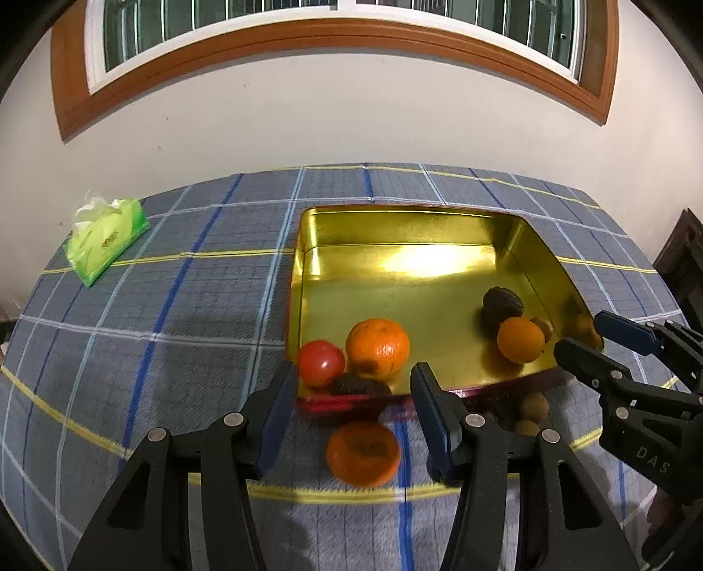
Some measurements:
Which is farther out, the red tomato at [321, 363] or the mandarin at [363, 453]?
The red tomato.
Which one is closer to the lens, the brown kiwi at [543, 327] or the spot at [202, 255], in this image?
The brown kiwi at [543, 327].
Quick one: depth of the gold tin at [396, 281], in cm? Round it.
Approx. 24 cm.
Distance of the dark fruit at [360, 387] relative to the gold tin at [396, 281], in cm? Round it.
Approx. 12 cm.
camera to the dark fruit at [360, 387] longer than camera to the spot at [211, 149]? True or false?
False.
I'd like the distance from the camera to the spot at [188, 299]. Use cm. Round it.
Approx. 23 cm.
